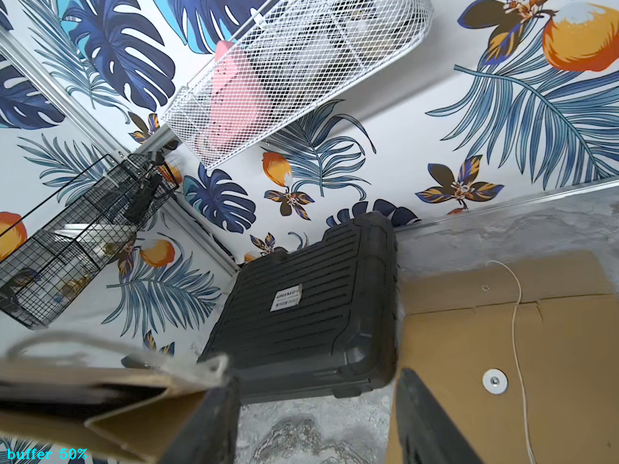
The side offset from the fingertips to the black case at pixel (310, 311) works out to 1.6 cm left.
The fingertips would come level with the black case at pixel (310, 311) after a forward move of 31.4 cm.
